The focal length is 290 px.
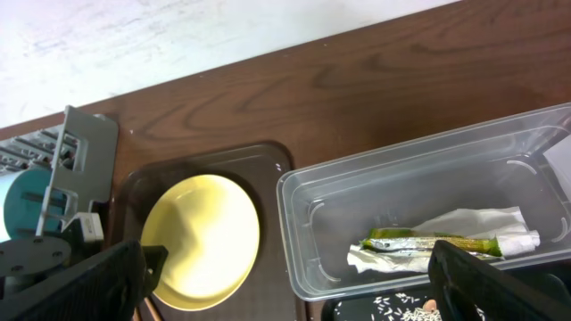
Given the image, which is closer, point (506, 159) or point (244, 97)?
point (506, 159)

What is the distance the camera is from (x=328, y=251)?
372 mm

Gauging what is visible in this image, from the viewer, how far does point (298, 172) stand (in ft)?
1.057

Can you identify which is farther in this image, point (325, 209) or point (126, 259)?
point (325, 209)

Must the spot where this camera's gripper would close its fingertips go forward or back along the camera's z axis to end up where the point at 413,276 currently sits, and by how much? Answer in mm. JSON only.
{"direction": "forward", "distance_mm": 229}

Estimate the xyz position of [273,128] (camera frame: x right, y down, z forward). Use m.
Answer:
(-0.015, -0.049, 0.465)

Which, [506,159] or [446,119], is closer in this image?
[506,159]

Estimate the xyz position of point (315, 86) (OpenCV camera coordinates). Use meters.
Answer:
(0.053, -0.120, 0.475)

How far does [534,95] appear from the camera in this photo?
1.245ft

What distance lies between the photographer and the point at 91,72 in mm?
527

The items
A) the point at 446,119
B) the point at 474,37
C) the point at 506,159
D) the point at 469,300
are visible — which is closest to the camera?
the point at 469,300

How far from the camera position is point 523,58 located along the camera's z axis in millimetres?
403

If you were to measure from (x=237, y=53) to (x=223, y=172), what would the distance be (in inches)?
8.82

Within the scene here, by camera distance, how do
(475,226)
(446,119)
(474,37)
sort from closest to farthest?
(475,226)
(446,119)
(474,37)

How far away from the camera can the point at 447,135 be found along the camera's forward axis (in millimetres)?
331

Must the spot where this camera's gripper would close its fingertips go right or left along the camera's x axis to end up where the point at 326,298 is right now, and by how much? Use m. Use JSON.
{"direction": "right", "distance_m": 0.049}

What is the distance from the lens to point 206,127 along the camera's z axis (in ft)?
1.644

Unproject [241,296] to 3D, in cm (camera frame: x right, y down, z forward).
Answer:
(-5.5, 18.2, 38.2)

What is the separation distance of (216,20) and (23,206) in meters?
0.386

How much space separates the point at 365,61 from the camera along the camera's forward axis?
0.468 metres

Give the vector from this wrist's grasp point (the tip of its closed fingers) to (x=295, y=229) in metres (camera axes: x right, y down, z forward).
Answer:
(0.015, 0.046, 0.239)

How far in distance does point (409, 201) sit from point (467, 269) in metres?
0.313

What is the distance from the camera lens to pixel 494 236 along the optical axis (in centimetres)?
30.0

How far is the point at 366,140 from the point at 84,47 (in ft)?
1.572

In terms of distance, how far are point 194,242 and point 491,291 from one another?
411mm

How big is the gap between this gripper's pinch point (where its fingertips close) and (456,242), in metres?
0.283

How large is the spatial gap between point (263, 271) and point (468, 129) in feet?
1.002
